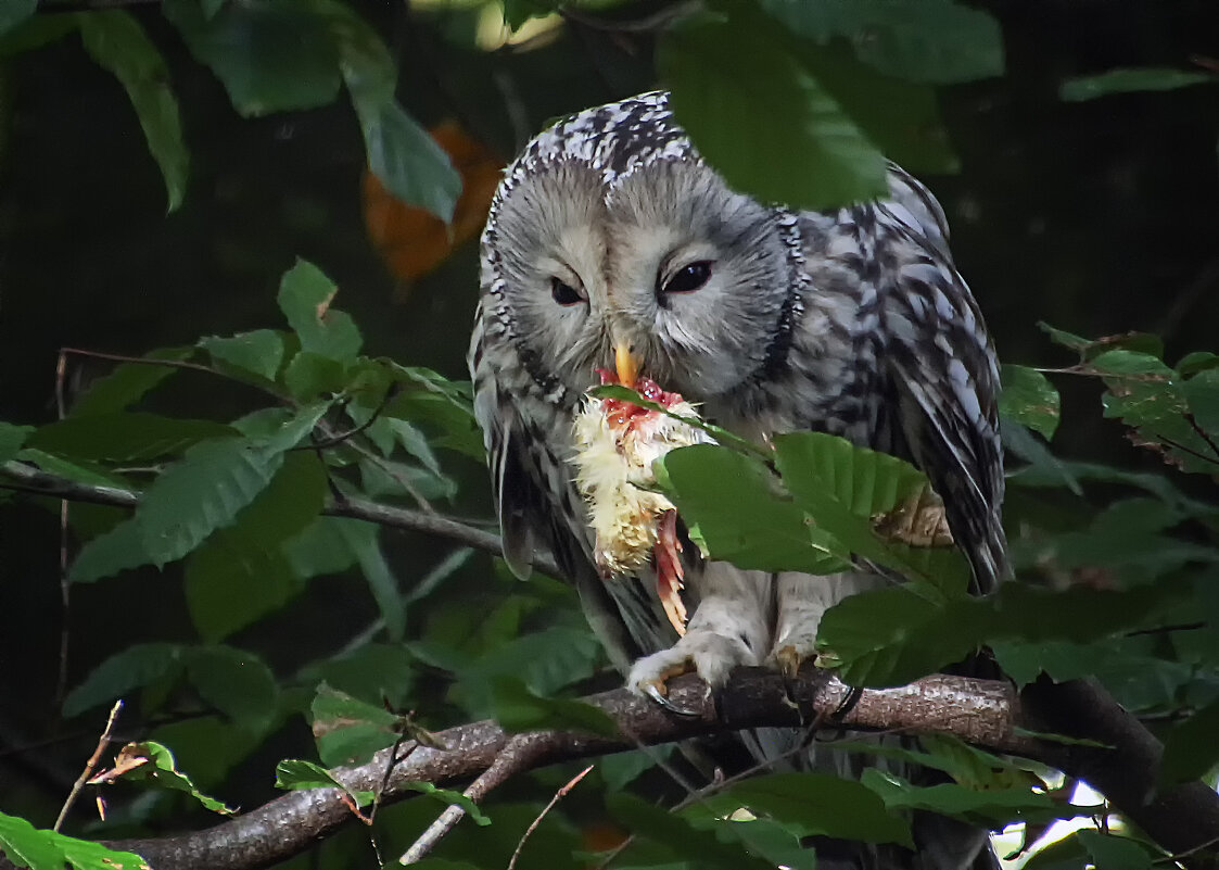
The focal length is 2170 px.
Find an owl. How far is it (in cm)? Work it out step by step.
Pixel: (725, 354)
Opposite edges: (536, 140), (988, 860)
Span in the image = sqrt((988 - 536)^2 + (860 - 140)^2) = 850 px
Physical span ≈ 47.3 cm
Distance = focal length * physical span / span in the image = 2170 * 47.3 / 850 = 120.8 cm
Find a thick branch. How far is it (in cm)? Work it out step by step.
Pixel: (636, 719)
Opposite edges: (110, 843), (1010, 690)
Span in the image = sqrt((1010 - 110)^2 + (843 - 690)^2) = 913 px
Physical span ≈ 40.2 cm
Distance = focal length * physical span / span in the image = 2170 * 40.2 / 913 = 95.5 cm
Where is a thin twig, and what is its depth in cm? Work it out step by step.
Pixel: (62, 544)
Opposite edges: (62, 354), (62, 705)
Span in the image = 705 - 354 = 351 px
Physical span ≈ 19.5 cm
Distance = focal length * physical span / span in the image = 2170 * 19.5 / 351 = 120.6 cm
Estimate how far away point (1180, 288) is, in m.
1.358
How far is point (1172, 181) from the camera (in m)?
1.341
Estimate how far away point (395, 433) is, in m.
1.152
